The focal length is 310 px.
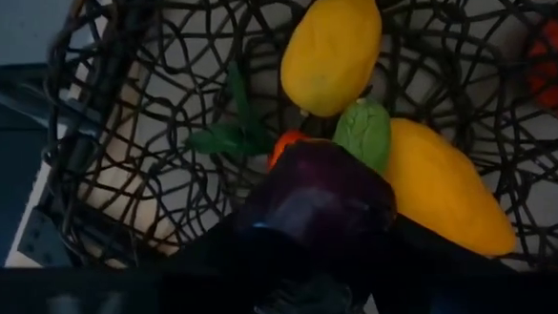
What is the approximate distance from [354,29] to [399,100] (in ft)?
0.264

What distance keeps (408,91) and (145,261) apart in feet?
0.934

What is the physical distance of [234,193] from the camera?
27.2cm

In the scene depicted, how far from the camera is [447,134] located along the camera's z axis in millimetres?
227

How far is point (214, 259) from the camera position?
6.3 centimetres

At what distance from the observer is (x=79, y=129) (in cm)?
25.8

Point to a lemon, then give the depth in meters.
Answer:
[332, 49], 0.170 meters

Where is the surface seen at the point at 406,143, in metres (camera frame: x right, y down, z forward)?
(0.077, -0.008, 0.184)

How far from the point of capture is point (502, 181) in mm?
210

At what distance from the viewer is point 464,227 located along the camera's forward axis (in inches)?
7.33

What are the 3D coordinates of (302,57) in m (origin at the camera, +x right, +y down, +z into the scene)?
(0.014, -0.056, 0.174)

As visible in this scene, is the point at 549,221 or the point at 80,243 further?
the point at 80,243

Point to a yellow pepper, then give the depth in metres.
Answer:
(445, 190), 0.181 metres

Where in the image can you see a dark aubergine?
(319, 198)

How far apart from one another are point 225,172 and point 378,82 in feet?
0.469

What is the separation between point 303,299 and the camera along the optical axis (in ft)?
0.258

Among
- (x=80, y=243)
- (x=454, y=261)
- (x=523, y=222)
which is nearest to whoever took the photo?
(x=454, y=261)

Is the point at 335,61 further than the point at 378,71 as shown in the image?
No

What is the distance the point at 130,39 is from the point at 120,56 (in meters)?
0.016

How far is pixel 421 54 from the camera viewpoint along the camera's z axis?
8.42 inches

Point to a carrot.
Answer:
(286, 143)
